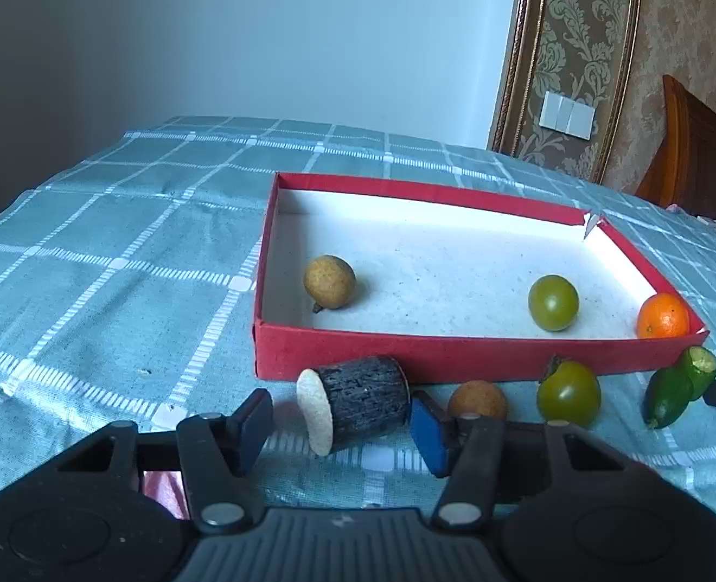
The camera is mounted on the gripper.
Operator: From the camera, how far is the surface at (238, 215) (m)?
Robot: 0.31 metres.
Operator: How much distance separates the camera from the surface at (413, 356) (m)?
Robot: 0.17 metres.
Operator: Measure the straight-line distance from the surface at (336, 358) to the surface at (504, 181). (Unit: m)
Robot: 0.41 metres.
Operator: depth check: the surface at (70, 366) beyond the surface at (504, 181)? Answer yes or no.
Robot: No.
Operator: Need depth of the surface at (336, 358) from the camera. (Unit: m)
Robot: 0.17 metres.
Operator: The surface at (592, 343) is how far from the camera (m)?
Robot: 0.18 metres.
